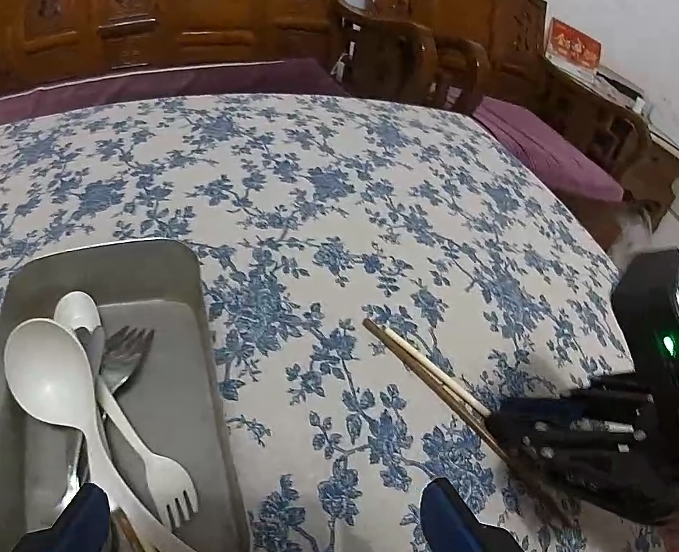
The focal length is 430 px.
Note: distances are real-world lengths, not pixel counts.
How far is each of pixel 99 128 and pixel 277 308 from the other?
38.8 cm

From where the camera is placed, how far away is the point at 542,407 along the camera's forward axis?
9.58 inches

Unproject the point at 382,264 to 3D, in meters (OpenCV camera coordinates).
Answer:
(0.037, -0.010, 0.364)

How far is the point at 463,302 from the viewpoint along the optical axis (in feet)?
1.160

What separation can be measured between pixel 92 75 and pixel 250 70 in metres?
0.442

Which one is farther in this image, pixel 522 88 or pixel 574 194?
pixel 522 88

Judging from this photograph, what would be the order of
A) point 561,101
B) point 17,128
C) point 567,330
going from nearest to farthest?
1. point 567,330
2. point 17,128
3. point 561,101

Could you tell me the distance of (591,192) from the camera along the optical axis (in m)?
1.018

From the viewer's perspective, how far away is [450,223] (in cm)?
44.1

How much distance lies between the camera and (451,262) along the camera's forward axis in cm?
39.1

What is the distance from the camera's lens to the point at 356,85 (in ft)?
3.342

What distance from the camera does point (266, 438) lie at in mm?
229

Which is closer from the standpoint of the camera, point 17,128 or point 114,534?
point 114,534

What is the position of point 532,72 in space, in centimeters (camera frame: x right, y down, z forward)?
(74.8, -79.8, 139.5)

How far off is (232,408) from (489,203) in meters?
0.398

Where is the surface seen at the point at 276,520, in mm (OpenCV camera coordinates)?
(-30, 125, 195)

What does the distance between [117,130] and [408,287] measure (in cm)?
40.6

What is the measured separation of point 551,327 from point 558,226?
0.218 meters

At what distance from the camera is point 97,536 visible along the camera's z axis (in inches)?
3.24

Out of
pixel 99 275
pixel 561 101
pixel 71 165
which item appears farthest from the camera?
pixel 561 101

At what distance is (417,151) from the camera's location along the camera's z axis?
0.562 meters

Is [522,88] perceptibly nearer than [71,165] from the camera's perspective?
No

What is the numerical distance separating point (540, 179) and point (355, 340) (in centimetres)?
85.6
